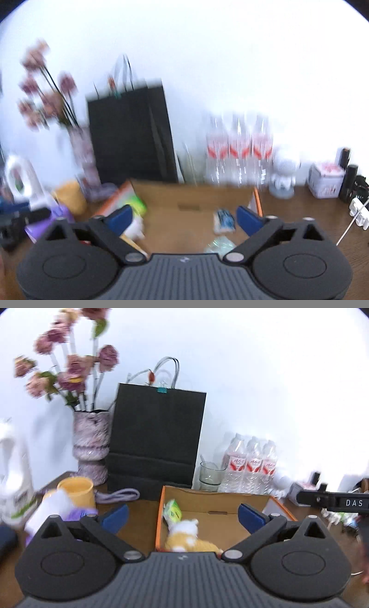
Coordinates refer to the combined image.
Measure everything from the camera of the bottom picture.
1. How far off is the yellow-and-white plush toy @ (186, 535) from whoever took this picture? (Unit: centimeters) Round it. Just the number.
29
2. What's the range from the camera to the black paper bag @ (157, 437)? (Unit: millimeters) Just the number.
460
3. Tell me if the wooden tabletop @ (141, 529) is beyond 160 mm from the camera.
Yep.
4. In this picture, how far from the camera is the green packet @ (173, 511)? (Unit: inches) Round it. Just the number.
15
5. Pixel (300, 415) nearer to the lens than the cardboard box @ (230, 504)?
Nope.
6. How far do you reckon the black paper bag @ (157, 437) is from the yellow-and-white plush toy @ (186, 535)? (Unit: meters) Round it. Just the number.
0.27
